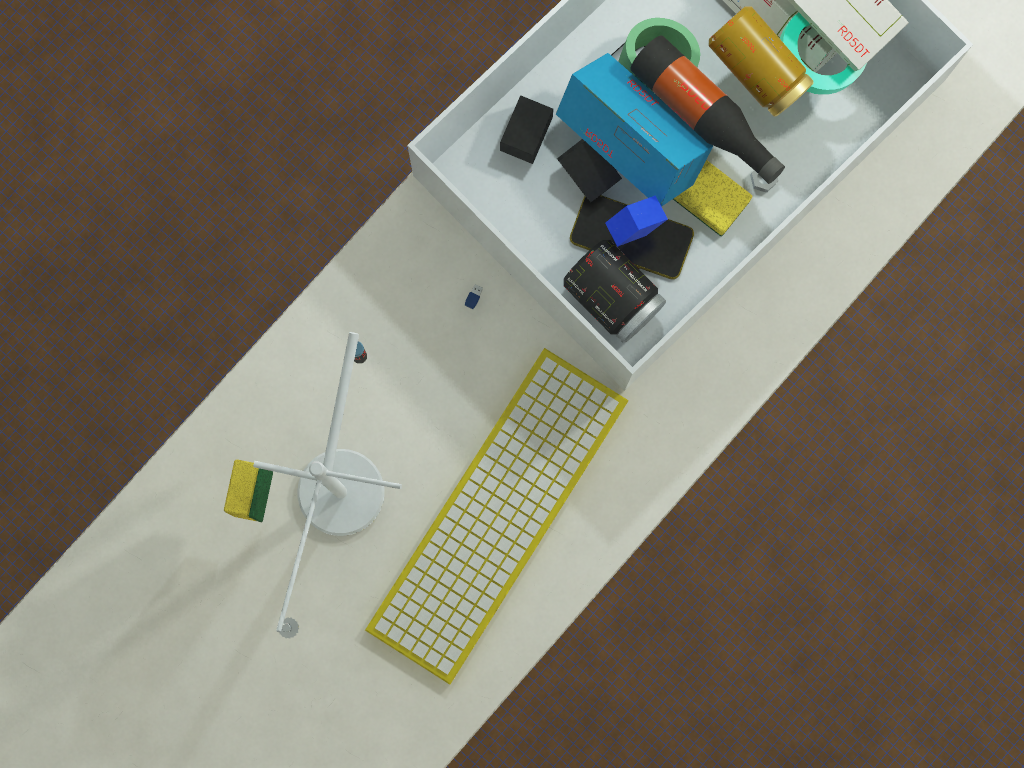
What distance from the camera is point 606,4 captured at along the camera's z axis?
278.6 cm

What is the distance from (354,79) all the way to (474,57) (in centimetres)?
20.1

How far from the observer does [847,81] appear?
8.735 ft

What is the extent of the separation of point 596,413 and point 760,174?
37.5cm

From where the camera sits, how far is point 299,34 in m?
3.439

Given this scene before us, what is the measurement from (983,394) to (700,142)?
0.958m

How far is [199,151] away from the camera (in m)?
3.413

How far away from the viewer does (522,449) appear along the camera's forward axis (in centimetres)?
269.9

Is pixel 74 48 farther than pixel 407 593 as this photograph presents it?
Yes

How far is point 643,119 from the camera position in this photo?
2632mm

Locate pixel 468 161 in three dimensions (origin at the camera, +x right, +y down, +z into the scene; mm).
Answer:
(-58, -295, 2758)

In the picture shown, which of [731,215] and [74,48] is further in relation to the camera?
[74,48]

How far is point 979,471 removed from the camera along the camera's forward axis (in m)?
3.353

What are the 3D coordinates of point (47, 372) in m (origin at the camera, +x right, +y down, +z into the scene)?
(-0.752, -0.019, 3.366)

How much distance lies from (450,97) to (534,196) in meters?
0.722

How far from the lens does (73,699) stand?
2.670 meters
